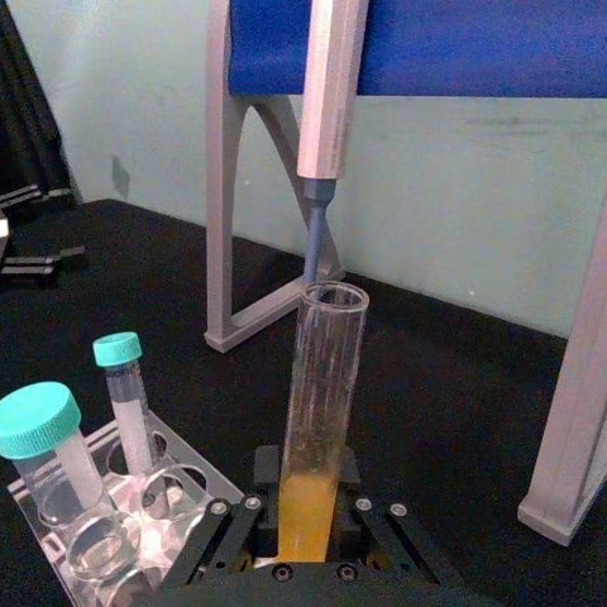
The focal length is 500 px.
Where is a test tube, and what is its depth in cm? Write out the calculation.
Location: (323, 445)
Opposite edges: (288, 417), (346, 427)
Size in pixels = √((346 − 288)² + (427 − 417)²) = 59 px
Actual size ≈ 1.6 cm
Distance from the camera = focal length × actual size ÷ size in pixels = 500 × 1.6 ÷ 59 = 13.6 cm
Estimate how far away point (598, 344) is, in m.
0.22
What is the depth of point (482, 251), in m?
0.41
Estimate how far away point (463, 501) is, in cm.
28.0
